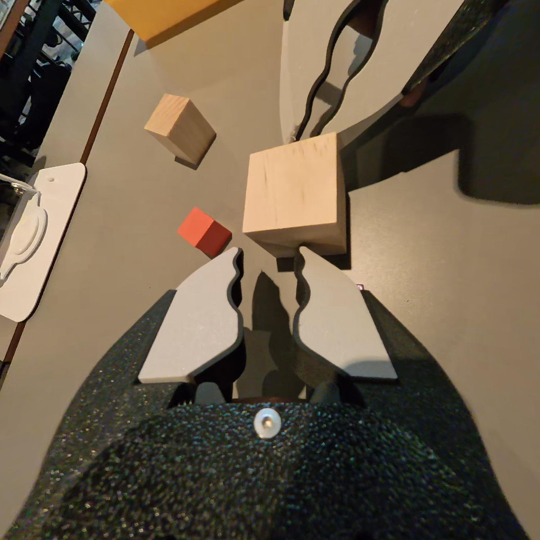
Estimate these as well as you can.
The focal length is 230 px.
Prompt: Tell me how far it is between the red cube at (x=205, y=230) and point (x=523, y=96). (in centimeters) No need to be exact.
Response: 21

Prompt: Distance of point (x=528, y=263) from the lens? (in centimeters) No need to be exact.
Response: 11

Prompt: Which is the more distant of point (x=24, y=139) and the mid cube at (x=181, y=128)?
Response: point (x=24, y=139)

